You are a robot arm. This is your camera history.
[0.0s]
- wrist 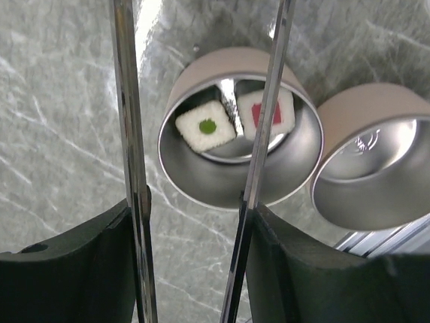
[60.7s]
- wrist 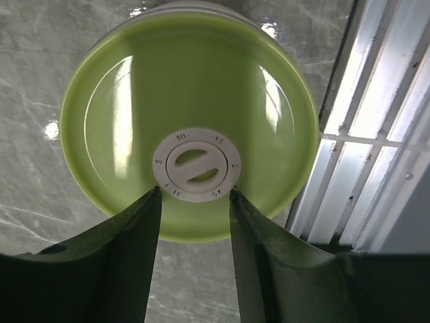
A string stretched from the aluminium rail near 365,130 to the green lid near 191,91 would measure fifteen centimetres.
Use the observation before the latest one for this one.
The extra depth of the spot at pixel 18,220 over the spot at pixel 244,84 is ten centimetres.
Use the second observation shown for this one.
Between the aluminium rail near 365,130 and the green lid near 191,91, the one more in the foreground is the green lid.
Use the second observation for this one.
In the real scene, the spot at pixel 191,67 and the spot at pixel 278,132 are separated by five centimetres, point to point.
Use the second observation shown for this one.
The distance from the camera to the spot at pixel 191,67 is twelve centimetres.
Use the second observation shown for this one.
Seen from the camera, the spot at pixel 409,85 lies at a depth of nineteen centimetres.
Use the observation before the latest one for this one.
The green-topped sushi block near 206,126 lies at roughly twenty-four centimetres from the camera.
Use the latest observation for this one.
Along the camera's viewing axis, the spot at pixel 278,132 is thirteen centimetres out.
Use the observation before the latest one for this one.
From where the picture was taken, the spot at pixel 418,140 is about twenty-six centimetres away.
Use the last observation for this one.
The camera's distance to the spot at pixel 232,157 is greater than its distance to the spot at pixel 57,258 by eight centimetres.
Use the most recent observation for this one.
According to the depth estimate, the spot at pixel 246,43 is eleven centimetres from the camera.
